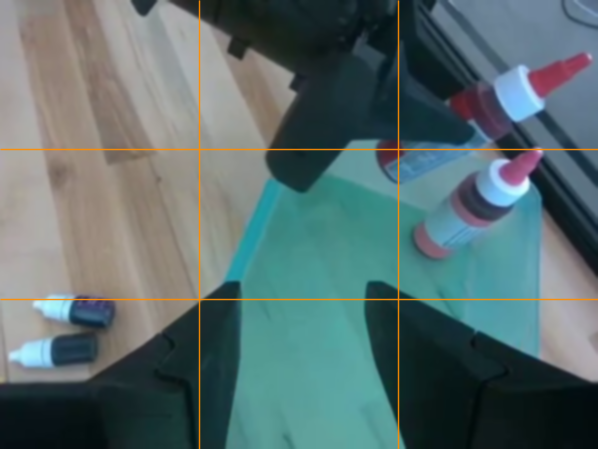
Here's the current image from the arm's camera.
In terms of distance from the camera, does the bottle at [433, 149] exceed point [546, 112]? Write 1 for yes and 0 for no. 0
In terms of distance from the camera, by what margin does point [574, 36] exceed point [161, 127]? 188.1 cm
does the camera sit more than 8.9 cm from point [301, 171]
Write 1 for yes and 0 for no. 1
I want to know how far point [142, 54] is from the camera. 37.1 cm
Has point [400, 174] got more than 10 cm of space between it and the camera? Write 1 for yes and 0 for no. 1
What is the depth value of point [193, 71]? 37.5 cm
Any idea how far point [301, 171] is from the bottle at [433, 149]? 10.2 cm
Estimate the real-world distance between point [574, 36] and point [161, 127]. 258.9 cm
